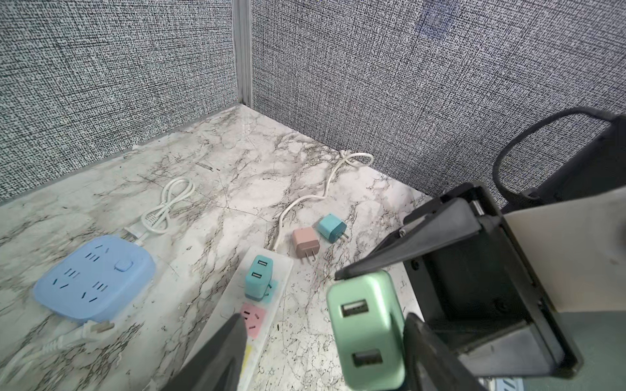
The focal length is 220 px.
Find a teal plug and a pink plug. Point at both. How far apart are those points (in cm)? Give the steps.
Teal plug: pixel (332, 227), depth ≈ 42.1 cm
Pink plug: pixel (305, 241), depth ≈ 38.7 cm
Difference in the image plane ≈ 5.4 cm
Depth difference = 42.1 − 38.7 = 3.4 cm
Straight-line distance = √(difference in the image plane² + depth difference²) = √(5.4² + 3.4²) = 6.4 cm
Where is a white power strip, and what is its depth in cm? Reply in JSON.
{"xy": [252, 316], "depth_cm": 28.6}
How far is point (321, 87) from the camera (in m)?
0.644
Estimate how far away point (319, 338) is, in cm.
31.4
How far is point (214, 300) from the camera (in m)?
0.317
